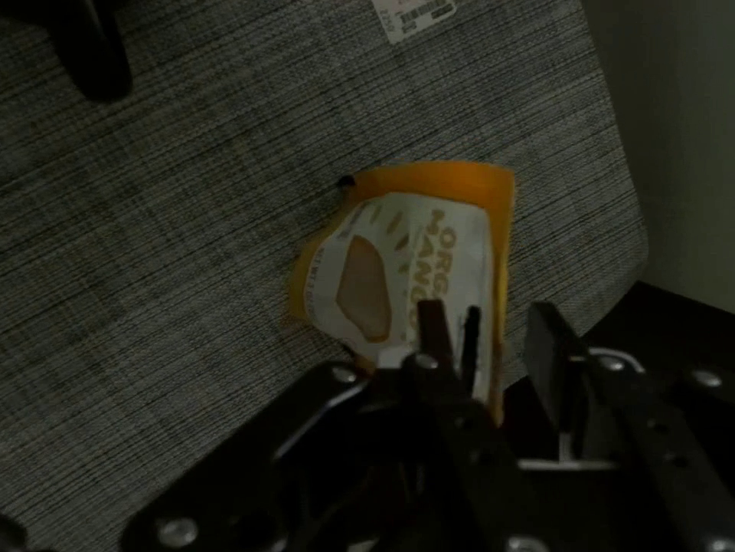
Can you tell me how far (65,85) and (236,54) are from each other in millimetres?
86

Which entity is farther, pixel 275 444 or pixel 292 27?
pixel 292 27

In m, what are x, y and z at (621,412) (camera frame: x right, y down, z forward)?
(0.046, 0.025, 0.100)

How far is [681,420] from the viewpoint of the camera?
0.098 m

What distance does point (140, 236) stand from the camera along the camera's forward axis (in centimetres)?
31.2

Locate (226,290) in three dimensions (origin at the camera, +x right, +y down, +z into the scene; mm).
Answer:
(-83, 9, 331)

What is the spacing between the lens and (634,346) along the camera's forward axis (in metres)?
0.409

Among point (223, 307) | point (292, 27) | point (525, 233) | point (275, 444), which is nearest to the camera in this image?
point (275, 444)

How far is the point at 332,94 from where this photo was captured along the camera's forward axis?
320 millimetres

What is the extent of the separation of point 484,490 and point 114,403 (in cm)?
30.4

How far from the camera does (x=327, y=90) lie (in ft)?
1.044

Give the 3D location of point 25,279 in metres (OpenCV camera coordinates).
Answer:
(-0.181, 0.002, 0.303)

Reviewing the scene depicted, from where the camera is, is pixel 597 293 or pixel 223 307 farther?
pixel 597 293

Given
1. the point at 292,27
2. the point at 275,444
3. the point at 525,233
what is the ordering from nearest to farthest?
the point at 275,444 < the point at 292,27 < the point at 525,233

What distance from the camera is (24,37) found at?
27.7 centimetres

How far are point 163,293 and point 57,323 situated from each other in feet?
0.187

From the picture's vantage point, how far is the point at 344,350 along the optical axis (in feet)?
1.176

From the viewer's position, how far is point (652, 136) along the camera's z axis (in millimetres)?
407

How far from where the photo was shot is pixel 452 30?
0.328 meters

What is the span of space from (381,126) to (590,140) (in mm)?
145

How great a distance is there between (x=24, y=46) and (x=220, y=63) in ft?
0.297

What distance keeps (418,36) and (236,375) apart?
8.96 inches

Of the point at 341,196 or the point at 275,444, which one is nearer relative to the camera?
the point at 275,444
